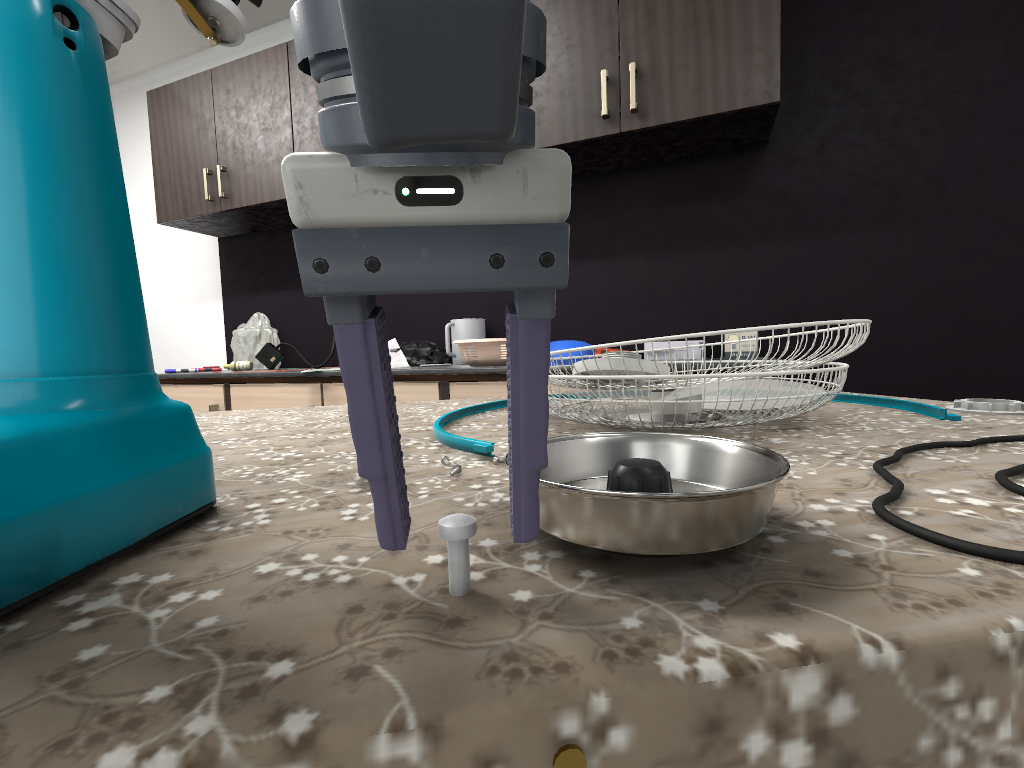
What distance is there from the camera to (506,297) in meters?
2.13

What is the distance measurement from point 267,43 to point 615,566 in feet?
10.68

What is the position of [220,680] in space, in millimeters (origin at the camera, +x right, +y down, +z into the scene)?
(-94, 95, 156)

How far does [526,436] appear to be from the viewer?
7.17 inches

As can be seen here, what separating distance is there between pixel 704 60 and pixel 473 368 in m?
1.19

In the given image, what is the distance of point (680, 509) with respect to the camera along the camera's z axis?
0.668 feet

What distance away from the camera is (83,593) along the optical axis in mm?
218

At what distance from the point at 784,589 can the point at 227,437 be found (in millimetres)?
666

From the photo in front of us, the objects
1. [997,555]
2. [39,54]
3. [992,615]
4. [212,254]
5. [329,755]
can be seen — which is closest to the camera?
[329,755]

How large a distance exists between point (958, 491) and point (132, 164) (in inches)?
158.68

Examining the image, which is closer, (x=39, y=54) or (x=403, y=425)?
(x=39, y=54)

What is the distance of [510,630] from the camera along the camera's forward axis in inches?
7.01

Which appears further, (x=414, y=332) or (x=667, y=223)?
(x=414, y=332)

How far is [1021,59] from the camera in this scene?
4.778 feet

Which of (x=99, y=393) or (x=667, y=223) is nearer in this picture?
(x=99, y=393)

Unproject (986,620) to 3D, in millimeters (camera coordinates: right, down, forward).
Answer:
(171, 85, 174)

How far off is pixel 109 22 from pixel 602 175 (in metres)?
1.85

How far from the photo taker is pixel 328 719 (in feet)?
0.45

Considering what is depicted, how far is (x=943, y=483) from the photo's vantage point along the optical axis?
1.109 feet

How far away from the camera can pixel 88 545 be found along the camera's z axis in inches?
9.23

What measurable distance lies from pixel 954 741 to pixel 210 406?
248.3 cm

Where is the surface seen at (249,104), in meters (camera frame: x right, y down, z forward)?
(-1.165, -1.240, 2.143)

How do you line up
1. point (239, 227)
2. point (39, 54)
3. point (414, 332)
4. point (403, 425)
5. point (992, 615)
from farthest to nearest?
point (239, 227) → point (414, 332) → point (403, 425) → point (39, 54) → point (992, 615)
